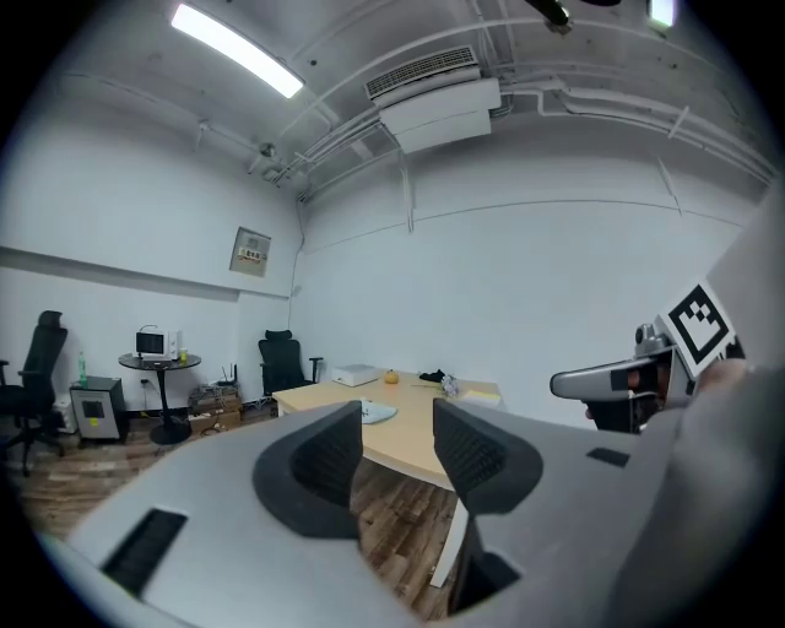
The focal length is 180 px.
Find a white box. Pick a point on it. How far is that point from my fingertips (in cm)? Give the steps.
Where the fingertips would meet: at (409, 396), depth ≈ 11.0 cm
White box: at (356, 373), depth ≈ 108.2 cm
Forward = object depth - fingertip depth = 108.2 - 11.0 = 97.2 cm
Right of the fingertips ≈ -25.4 cm
Down from the fingertips ≈ 32.6 cm
Total distance = √(forward² + right² + down²) = √(97.2² + (-25.4)² + 32.6²) = 105.6 cm
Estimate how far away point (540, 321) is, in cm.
108.7
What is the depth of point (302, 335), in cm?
223.0
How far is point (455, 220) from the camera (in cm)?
143.5
